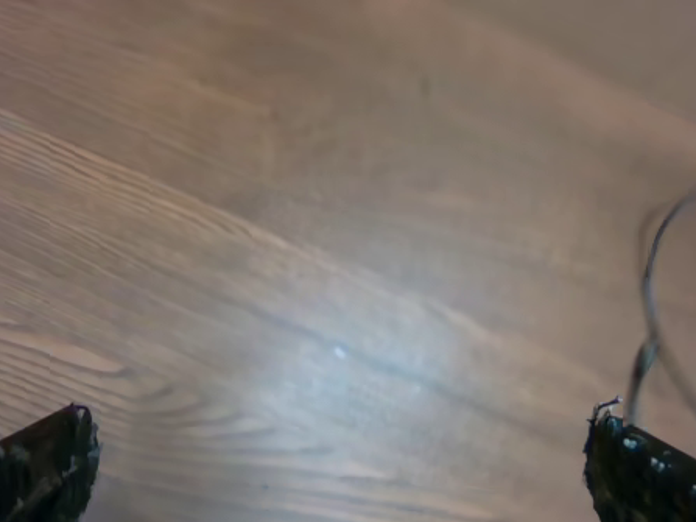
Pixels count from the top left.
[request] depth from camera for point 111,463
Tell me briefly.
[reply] Along the camera's viewing axis, point 111,463 is 404 mm out.
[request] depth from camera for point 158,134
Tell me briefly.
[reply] Along the camera's viewing axis, point 158,134 is 488 mm out.
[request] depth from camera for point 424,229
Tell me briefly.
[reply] Along the camera's viewing axis, point 424,229 is 516 mm out.
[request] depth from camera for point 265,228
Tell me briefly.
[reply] Along the camera's viewing axis, point 265,228 is 483 mm out.
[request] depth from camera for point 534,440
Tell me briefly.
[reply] Along the camera's viewing axis, point 534,440 is 478 mm out.
